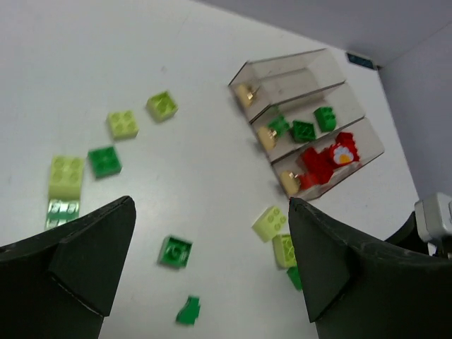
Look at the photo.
**With y growing downward, would a filter keeping objects whose y is greater than the y of the green lego at 104,160 keep the green brick at 162,107?**
no

**Reading the photo row by row from the top, which of the green lego at 104,160 or the green brick at 162,107 would you reach first?**
the green brick

